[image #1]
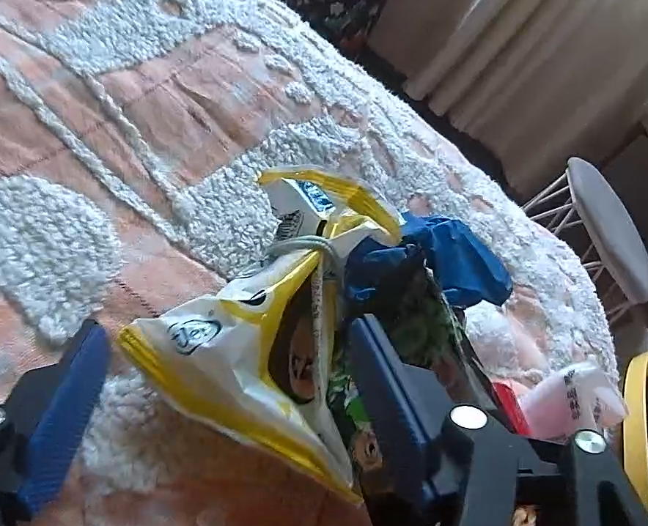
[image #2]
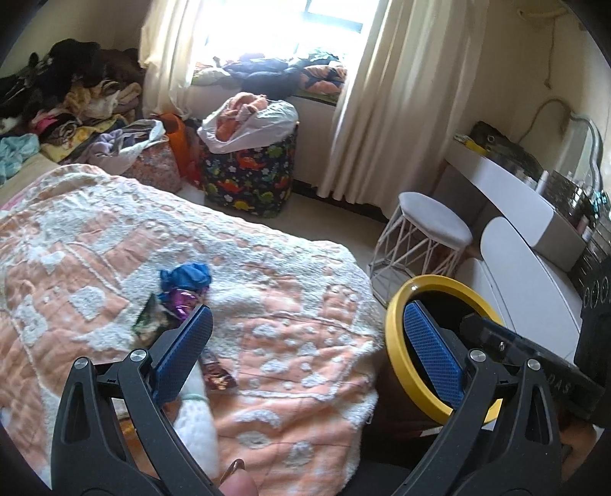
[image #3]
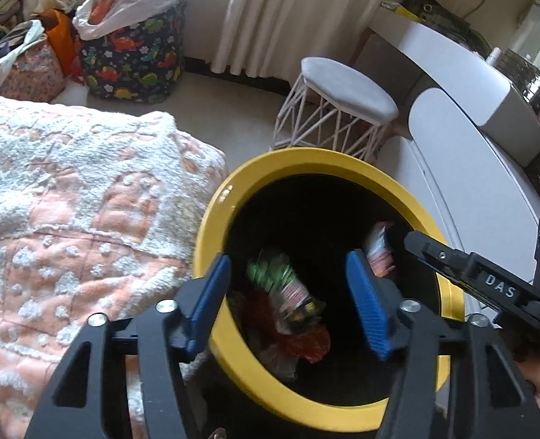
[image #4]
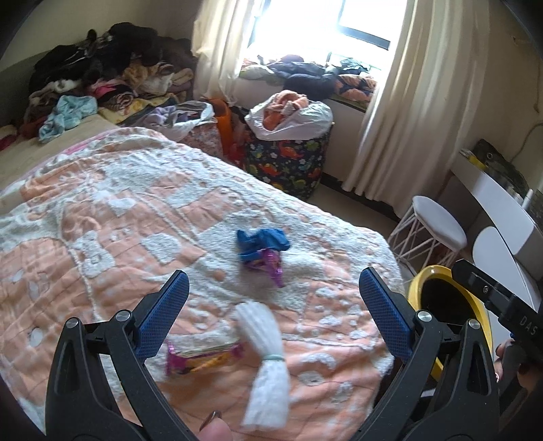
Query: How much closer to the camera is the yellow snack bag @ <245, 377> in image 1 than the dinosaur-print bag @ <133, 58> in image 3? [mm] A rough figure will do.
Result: 622 millimetres
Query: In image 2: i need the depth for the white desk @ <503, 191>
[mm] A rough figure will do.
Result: ~611 millimetres
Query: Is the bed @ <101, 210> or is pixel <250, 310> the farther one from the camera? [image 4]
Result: The bed @ <101, 210>
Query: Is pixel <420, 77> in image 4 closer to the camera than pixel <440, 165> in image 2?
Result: Yes
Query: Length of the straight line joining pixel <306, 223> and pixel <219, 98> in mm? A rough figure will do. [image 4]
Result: ~1490 millimetres
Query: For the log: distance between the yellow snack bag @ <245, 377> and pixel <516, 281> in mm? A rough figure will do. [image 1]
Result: ~223 millimetres
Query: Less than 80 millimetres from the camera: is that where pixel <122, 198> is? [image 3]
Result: No
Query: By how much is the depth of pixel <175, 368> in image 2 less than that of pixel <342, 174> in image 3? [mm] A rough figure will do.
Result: 200 millimetres
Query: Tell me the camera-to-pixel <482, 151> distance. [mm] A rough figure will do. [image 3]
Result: ~362 millimetres
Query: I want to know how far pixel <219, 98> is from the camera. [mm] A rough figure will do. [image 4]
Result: ~1424 millimetres
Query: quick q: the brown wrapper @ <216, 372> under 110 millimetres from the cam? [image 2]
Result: No
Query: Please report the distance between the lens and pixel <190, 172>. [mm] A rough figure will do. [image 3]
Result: ~243 millimetres
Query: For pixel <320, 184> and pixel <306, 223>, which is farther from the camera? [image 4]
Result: Pixel <320, 184>
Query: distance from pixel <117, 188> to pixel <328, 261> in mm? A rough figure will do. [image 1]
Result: ~74 millimetres
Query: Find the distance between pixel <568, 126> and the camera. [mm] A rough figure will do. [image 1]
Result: ~1176 millimetres
